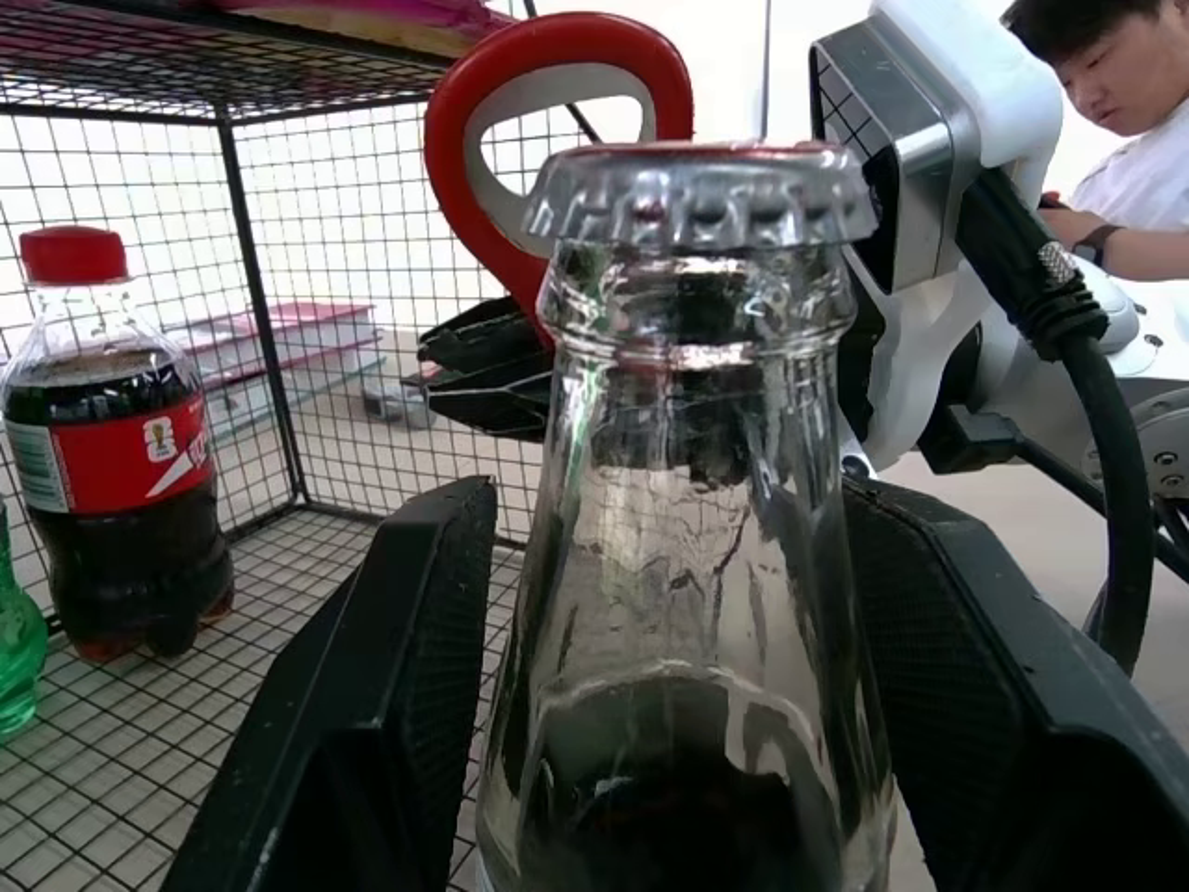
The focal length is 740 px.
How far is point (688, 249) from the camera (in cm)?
6.9
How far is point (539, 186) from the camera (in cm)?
7.6
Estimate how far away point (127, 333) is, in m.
0.260
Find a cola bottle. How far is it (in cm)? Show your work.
Pixel: (101, 398)
Endpoints: (67, 228), (151, 647)
Size in pixels = sqrt((151 - 67)**2 + (647 - 228)**2) = 427 px
True size ~ 15.9 cm
Depth = focal length * true size / size in pixels = 740 * 15.9 / 427 = 27.6 cm
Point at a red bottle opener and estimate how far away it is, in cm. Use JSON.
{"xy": [567, 56], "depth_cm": 11.0}
